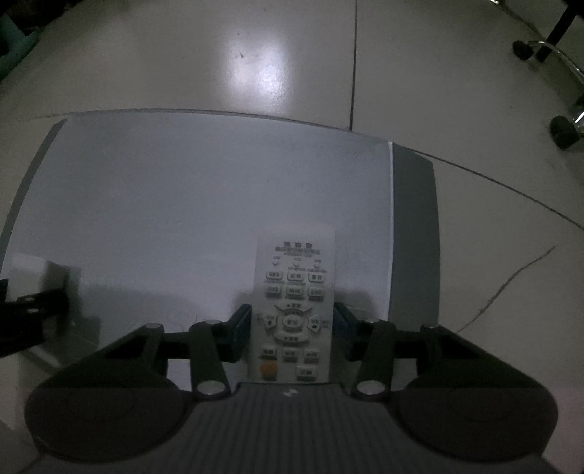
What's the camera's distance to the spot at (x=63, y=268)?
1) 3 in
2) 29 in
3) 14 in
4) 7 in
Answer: 4
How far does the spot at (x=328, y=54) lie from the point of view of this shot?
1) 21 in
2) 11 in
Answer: 2
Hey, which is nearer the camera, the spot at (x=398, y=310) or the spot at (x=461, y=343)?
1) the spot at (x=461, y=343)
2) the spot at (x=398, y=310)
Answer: 1
